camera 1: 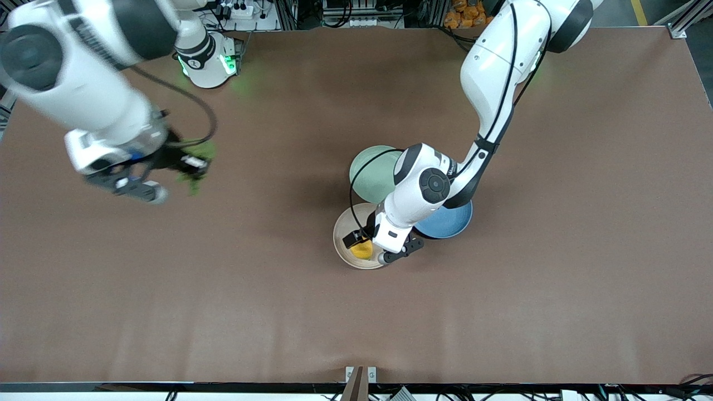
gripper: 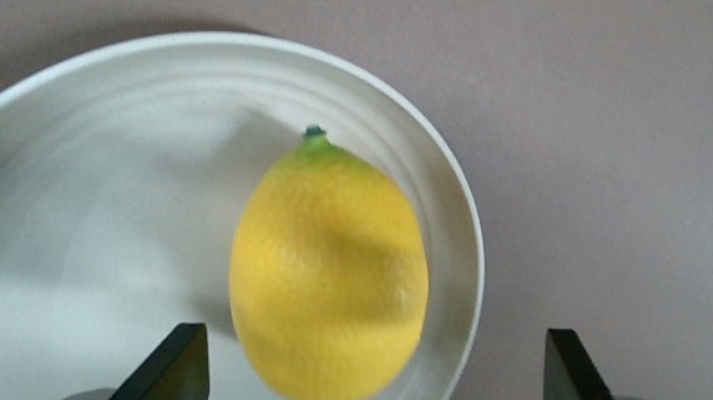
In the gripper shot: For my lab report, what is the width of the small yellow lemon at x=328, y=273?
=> Around 2.6 in
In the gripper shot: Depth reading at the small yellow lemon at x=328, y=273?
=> Around 6.1 in
